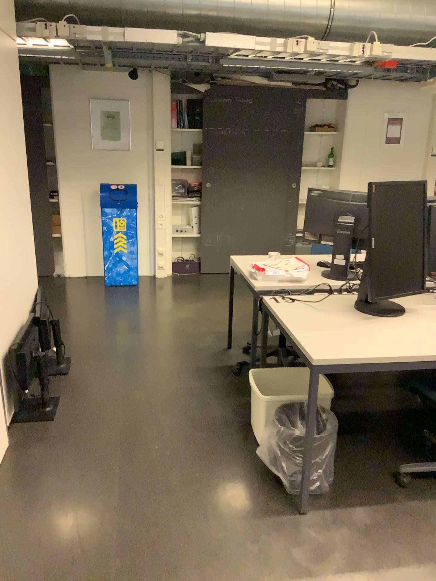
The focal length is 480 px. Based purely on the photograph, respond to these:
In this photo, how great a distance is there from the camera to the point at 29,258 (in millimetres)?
2924

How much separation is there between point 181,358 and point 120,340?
23.8 inches

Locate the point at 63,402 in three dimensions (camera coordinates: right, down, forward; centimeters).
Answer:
(-93, 71, 292)

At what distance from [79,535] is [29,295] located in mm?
1489

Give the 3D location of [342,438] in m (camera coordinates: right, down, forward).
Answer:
(0.69, 0.84, 2.65)

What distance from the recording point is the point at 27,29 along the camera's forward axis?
3.09 meters

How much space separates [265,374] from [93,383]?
3.85ft

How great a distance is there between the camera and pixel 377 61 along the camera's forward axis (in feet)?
11.4

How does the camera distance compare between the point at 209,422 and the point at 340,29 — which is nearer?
the point at 209,422

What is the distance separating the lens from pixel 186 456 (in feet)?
8.04

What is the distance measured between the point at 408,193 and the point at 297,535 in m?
1.60

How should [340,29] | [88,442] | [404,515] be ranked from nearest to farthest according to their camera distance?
[404,515], [88,442], [340,29]

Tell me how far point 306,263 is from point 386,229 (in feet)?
2.99

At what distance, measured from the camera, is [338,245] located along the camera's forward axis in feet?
10.3

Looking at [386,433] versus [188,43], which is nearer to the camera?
[386,433]

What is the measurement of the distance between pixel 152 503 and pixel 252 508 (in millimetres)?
437

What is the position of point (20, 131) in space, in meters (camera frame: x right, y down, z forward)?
(-1.14, -0.88, 2.80)

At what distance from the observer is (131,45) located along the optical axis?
127 inches

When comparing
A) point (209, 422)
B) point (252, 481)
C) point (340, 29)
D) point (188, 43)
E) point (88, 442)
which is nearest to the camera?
point (252, 481)

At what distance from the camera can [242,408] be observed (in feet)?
9.63

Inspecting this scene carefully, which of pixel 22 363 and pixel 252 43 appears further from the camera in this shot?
pixel 252 43

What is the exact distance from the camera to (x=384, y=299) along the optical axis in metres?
2.37

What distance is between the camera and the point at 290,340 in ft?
6.98
